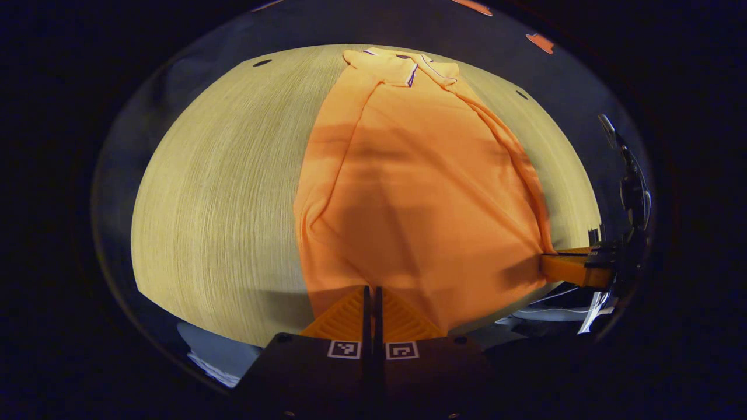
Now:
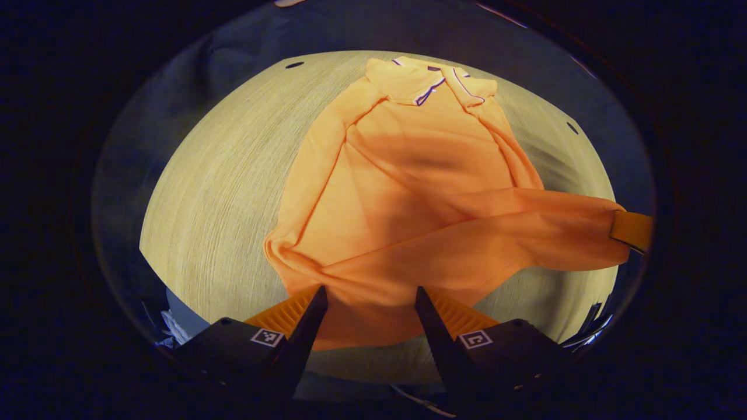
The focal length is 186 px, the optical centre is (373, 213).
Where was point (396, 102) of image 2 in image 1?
[391, 85]
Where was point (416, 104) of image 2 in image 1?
[408, 85]
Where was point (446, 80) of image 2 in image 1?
[418, 66]
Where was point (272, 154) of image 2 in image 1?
[293, 133]
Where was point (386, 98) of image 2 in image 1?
[382, 81]
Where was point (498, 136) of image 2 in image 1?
[475, 106]
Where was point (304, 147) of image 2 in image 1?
[328, 123]
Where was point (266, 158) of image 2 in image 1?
[286, 137]
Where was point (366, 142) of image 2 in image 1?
[384, 116]
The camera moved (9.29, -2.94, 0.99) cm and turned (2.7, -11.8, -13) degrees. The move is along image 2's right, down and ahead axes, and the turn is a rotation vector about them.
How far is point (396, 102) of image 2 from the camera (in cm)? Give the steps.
In image 1: (391, 85)
Lens distortion: too large to triangulate
Estimated depth: about 21.5 cm
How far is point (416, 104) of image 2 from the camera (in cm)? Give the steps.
In image 1: (408, 85)
Lens distortion: too large to triangulate
Estimated depth: about 21.3 cm
